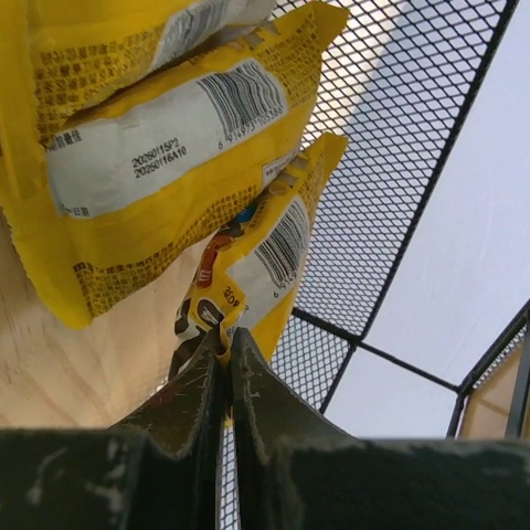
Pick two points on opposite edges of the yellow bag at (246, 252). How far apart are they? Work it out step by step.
Physical span ~ 3.3 cm
Opposite edges: (213, 238), (301, 276)
Apparent span = sqrt((301 - 213)**2 + (276 - 238)**2) = 96 px
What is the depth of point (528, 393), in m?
0.177
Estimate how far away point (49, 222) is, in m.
0.109
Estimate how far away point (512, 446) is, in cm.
3.3
